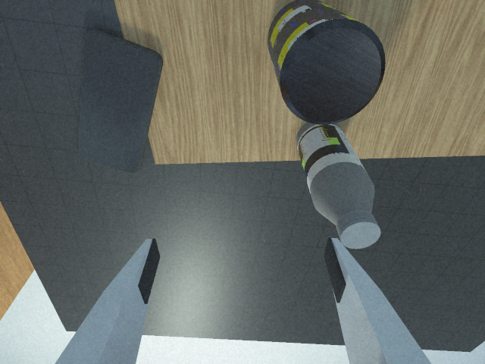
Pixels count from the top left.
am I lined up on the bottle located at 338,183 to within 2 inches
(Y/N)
N
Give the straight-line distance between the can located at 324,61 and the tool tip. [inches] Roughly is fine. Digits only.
5
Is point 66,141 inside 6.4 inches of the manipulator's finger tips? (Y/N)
N
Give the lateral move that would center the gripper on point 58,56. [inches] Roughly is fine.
left 7
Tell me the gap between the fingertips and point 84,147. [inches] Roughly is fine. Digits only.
11
